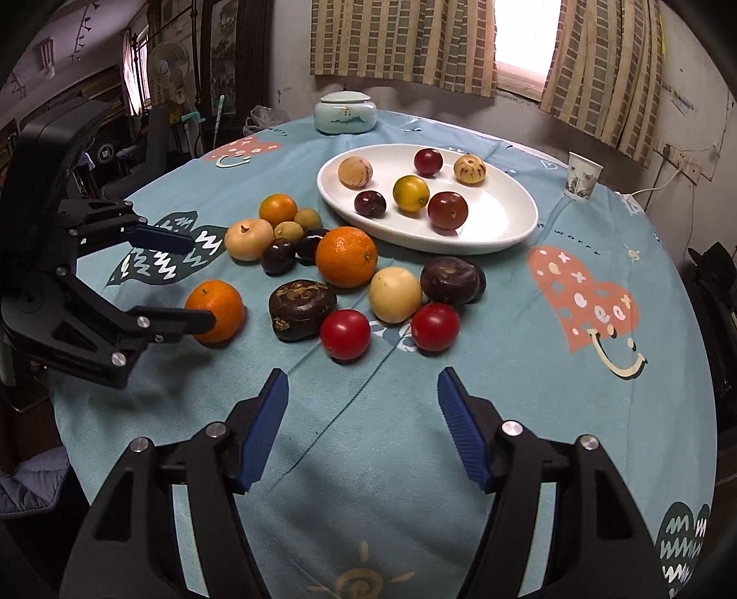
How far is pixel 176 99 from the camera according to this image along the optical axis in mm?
1448

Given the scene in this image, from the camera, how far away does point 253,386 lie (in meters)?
0.16

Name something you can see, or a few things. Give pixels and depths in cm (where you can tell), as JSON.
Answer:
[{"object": "worktop", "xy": [576, 392], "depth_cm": 15.6}, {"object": "white oval plate", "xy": [507, 231]}]

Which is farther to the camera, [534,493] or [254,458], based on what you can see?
[254,458]

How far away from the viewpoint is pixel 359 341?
167mm

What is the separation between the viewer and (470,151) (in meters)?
0.48

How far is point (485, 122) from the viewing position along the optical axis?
919 mm

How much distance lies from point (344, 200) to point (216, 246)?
0.483 ft

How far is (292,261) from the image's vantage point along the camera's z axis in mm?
229

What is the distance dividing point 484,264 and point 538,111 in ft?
3.40

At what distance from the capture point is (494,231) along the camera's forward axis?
0.901ft

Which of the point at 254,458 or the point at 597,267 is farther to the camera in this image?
the point at 597,267

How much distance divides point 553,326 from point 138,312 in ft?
0.94

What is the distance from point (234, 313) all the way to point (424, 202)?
0.21m

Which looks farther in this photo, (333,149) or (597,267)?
(333,149)

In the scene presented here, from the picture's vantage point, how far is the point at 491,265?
242mm

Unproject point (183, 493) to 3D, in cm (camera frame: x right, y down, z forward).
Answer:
(-10.1, 10.7, 10.5)

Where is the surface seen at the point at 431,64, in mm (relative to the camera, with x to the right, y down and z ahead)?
(242, -862, 739)
